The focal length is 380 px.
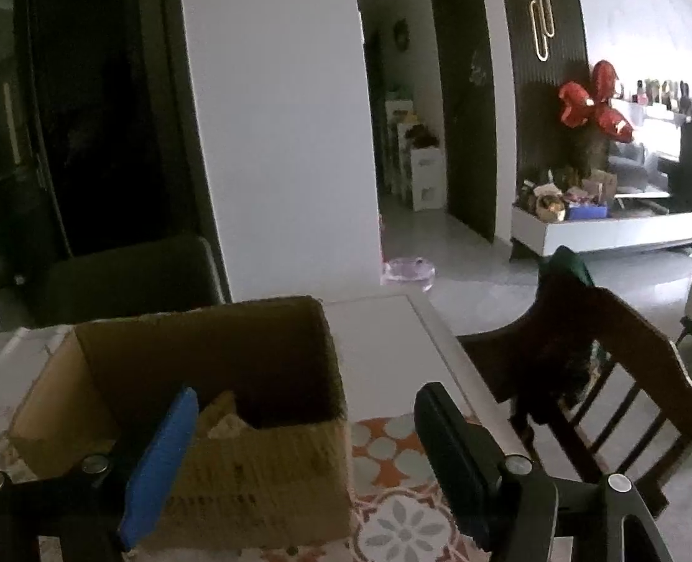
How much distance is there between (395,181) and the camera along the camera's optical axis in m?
3.769

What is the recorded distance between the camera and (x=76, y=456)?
0.174 m

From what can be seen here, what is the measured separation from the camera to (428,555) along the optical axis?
9.40 inches

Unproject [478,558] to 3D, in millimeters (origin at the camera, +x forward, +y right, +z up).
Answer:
(229, 110, -214)

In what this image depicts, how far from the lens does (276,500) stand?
21.2 cm

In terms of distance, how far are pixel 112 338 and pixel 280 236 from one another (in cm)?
111.4

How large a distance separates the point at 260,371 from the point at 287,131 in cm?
108.0

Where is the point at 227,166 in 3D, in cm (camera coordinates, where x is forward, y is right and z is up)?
(124.1, -40.5, 40.0)

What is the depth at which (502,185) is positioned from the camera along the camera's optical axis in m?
2.437

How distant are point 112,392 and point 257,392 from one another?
0.496 feet

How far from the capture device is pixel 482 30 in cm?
214.1

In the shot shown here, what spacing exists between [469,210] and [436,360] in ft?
9.297

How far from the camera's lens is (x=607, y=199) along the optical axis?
2038 millimetres

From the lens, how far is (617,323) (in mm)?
403

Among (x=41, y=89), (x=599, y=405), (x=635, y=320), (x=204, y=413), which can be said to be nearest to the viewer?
(x=204, y=413)

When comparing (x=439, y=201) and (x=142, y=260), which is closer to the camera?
(x=142, y=260)

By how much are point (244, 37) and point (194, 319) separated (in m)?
1.155

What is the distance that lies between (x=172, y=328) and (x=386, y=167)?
12.232 ft

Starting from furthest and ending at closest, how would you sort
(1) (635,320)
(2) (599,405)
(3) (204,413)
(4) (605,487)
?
1. (2) (599,405)
2. (1) (635,320)
3. (3) (204,413)
4. (4) (605,487)

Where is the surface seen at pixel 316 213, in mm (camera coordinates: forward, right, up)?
(1378, -104, 244)

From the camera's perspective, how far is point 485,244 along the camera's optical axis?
8.982ft

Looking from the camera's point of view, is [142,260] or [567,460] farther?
[142,260]

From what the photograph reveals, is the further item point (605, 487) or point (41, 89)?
point (41, 89)
